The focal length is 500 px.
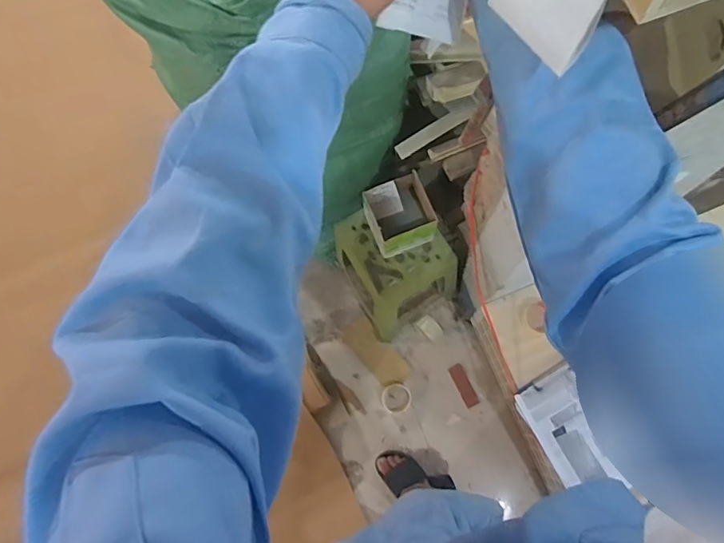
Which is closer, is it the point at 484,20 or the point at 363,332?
the point at 484,20

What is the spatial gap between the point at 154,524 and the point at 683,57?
46.6 cm

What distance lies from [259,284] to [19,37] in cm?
167.7

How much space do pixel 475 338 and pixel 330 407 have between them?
0.480 meters

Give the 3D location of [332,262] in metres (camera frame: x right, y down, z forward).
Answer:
(-0.090, -0.029, 1.580)

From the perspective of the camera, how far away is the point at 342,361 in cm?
153.1

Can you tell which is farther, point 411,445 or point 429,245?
point 411,445

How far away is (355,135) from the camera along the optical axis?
50.16 inches

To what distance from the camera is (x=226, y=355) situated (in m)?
0.278

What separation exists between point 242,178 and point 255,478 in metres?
0.166

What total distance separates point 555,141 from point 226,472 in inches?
12.15

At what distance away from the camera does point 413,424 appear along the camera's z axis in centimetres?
146.2

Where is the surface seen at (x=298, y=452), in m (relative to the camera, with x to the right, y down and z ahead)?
(-0.176, 0.506, 1.418)

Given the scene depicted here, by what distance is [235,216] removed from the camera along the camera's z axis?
0.292 m

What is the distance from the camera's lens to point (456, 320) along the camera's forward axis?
5.010ft

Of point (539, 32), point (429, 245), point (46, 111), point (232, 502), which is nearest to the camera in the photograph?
point (232, 502)

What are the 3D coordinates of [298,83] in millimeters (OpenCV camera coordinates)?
(-38, -116, 313)

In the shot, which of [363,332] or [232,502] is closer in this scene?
[232,502]

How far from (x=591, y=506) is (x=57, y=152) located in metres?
1.780

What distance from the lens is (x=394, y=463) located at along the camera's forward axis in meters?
1.434

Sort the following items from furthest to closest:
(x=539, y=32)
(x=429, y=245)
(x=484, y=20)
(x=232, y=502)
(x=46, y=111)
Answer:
(x=46, y=111), (x=429, y=245), (x=484, y=20), (x=539, y=32), (x=232, y=502)

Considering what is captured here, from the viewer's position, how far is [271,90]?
310 mm

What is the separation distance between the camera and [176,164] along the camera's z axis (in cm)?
29.7
